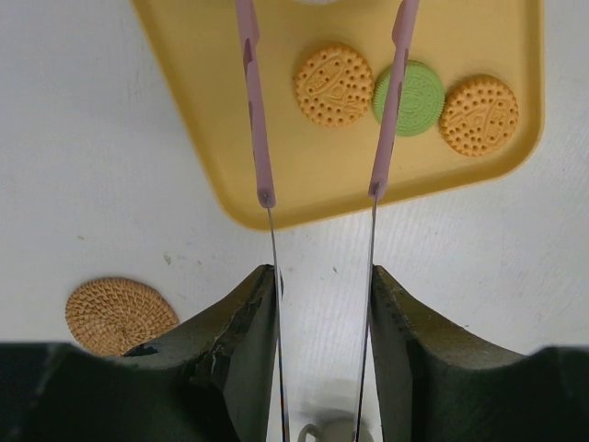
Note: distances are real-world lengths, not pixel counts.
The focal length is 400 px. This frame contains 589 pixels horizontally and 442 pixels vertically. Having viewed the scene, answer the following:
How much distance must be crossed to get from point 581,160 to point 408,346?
0.878 feet

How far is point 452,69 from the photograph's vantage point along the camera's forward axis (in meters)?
0.242

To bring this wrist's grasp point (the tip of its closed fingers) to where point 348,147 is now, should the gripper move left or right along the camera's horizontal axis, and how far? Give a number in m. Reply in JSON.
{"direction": "right", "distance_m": 0.026}

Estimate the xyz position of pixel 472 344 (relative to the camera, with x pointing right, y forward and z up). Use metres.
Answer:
(0.034, 0.073, -0.024)

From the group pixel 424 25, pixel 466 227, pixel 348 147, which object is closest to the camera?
pixel 424 25

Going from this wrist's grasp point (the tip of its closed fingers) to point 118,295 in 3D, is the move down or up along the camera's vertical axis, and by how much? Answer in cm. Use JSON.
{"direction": "down", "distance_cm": 4.2}

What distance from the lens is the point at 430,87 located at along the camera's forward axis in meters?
0.241

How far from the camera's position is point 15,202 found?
1.040ft

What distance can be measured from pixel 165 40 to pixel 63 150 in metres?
0.113

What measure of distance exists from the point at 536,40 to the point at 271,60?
15.9 cm

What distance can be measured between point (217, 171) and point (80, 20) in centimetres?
12.0

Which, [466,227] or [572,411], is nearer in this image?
[572,411]

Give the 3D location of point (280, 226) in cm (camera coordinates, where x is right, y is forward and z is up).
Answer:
(-1.0, 29.8, -0.4)

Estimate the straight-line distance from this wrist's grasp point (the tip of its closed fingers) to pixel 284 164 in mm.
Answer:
145

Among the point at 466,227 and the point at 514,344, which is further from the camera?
the point at 514,344

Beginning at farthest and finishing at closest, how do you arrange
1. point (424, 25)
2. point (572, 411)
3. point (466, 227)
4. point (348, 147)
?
point (466, 227)
point (348, 147)
point (424, 25)
point (572, 411)

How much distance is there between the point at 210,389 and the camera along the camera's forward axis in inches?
2.50

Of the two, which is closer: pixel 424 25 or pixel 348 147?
pixel 424 25

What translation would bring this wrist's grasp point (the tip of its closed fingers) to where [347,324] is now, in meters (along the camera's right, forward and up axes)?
(0.035, 0.199, -0.071)

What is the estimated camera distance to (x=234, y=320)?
0.092m

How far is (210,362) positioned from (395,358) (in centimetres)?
4.2

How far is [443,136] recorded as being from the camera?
25.6 cm

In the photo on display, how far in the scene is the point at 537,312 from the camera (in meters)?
0.327

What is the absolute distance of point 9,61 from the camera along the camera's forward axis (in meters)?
0.269

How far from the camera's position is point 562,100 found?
24.5 cm

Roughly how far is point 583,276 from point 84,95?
0.398m

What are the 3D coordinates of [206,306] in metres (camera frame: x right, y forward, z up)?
(-0.075, 0.350, -0.073)
